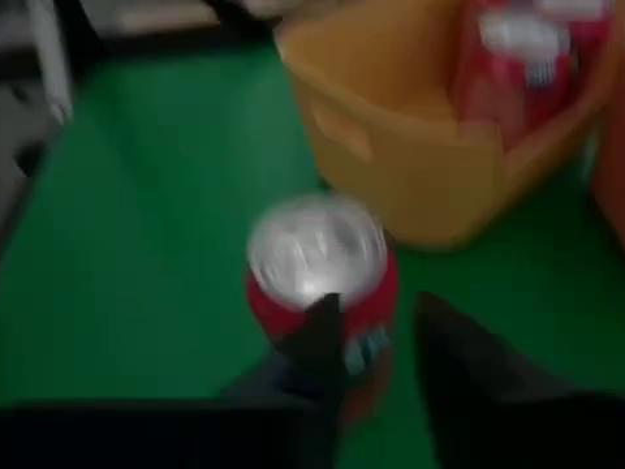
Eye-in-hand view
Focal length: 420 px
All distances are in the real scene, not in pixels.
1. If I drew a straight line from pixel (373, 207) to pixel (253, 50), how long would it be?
roughly 36.5 cm
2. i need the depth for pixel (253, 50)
Pixel (253, 50) sits about 56.8 cm away.
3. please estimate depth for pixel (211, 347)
Around 28.2 cm.
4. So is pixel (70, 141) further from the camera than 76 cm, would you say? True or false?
False
